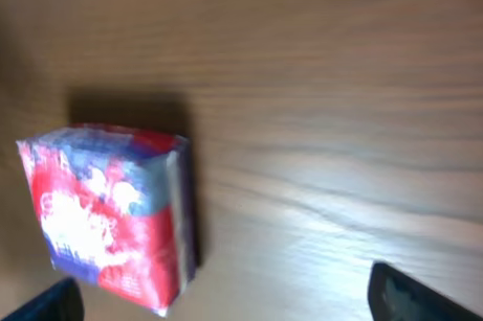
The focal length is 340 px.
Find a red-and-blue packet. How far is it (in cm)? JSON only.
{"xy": [107, 174], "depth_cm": 21.4}
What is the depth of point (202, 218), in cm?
26.0
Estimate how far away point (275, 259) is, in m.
0.24
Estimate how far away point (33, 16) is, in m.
0.27
